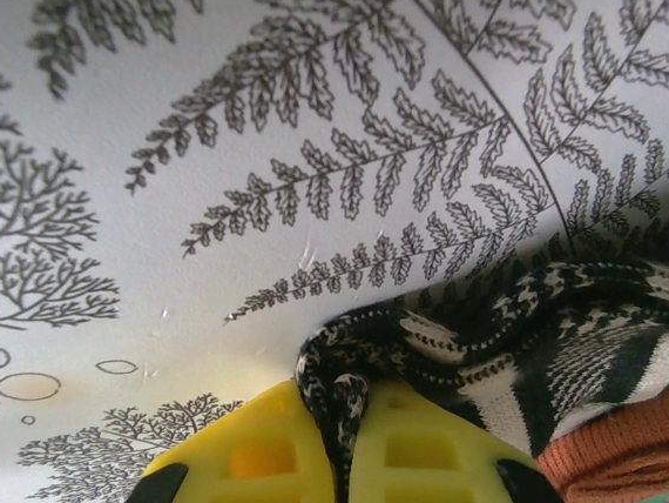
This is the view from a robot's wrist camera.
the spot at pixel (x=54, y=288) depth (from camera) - 2.4 inches
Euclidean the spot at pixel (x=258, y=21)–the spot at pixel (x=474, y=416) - 3.7 inches
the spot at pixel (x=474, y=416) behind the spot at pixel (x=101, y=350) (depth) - 1.3 inches
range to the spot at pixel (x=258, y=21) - 1.7 inches
